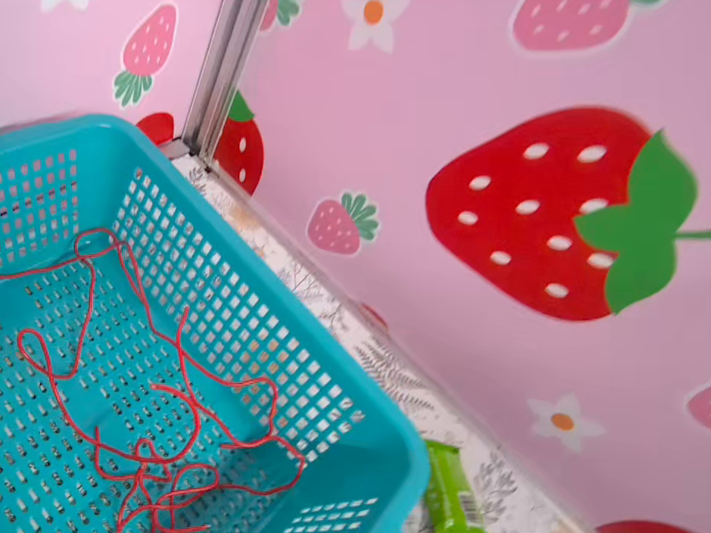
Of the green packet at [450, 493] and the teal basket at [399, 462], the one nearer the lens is the teal basket.
